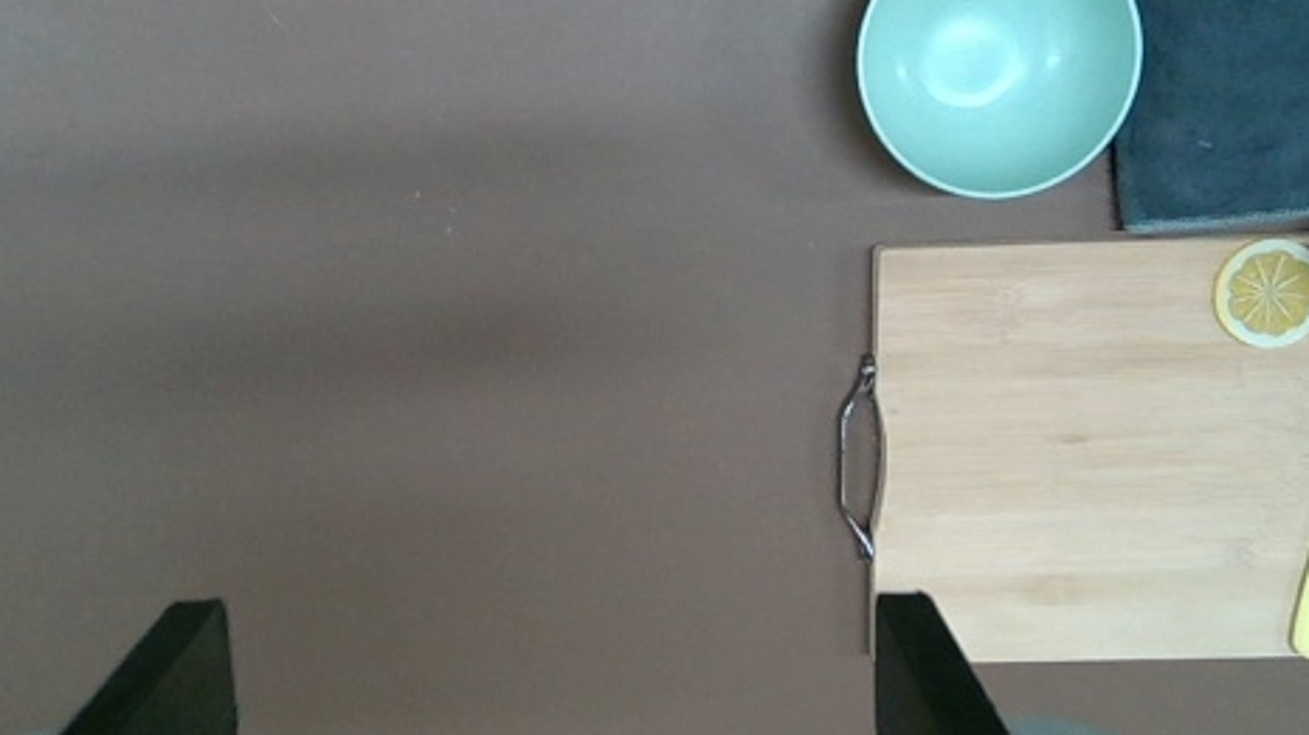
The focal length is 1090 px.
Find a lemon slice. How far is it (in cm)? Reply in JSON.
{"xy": [1270, 297], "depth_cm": 56.3}
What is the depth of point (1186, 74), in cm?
55.5
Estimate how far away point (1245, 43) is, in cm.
55.2
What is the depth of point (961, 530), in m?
0.592
